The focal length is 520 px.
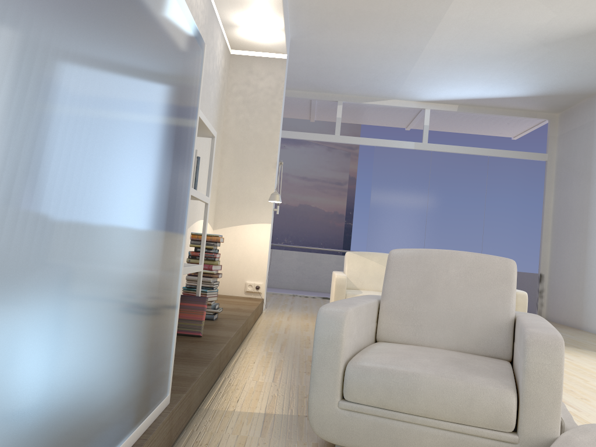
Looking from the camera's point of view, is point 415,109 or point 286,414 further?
point 415,109

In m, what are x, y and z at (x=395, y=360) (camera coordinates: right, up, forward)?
(0.39, -0.55, 2.06)

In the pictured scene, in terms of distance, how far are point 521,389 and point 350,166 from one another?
49.9 feet

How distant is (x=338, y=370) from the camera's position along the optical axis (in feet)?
6.72

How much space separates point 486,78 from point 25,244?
7.86 m

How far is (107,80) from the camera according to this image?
3.66 ft

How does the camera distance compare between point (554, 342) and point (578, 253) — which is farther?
point (578, 253)

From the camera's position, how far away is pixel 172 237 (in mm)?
1787

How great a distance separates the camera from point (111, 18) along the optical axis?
1.11m

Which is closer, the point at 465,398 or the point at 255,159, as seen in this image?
the point at 465,398

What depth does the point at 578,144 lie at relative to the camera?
8253 mm

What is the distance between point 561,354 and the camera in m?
1.79

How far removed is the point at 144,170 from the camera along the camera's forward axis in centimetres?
142

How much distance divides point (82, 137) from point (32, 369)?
0.44 meters

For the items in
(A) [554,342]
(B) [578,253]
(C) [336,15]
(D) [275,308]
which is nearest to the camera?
(A) [554,342]

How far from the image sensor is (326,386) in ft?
6.75

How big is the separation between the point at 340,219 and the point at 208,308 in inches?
470

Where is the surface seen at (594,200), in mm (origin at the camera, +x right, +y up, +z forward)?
(4387, 340, 7635)

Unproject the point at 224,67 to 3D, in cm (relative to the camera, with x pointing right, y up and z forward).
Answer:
(-88, 188, 619)

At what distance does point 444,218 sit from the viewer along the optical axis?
8974 mm

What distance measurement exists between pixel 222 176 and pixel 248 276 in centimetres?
128

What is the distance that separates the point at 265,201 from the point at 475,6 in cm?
322

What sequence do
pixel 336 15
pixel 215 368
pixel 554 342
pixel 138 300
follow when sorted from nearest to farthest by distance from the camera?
pixel 138 300 → pixel 554 342 → pixel 215 368 → pixel 336 15
